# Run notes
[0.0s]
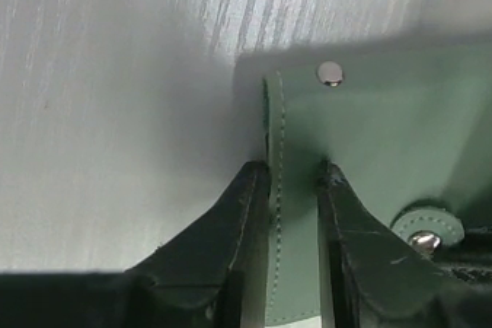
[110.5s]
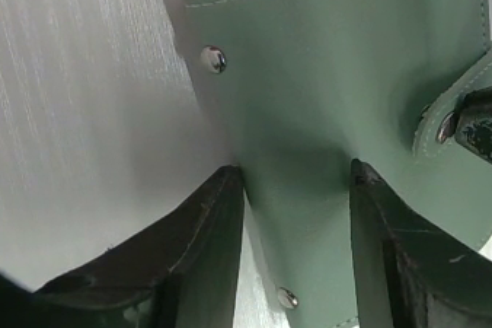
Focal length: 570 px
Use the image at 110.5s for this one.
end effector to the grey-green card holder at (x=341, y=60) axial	1.6 centimeters.
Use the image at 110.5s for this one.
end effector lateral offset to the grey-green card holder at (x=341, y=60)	1.1 centimeters to the right.
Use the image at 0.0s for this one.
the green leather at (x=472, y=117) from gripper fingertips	5.0 centimeters.
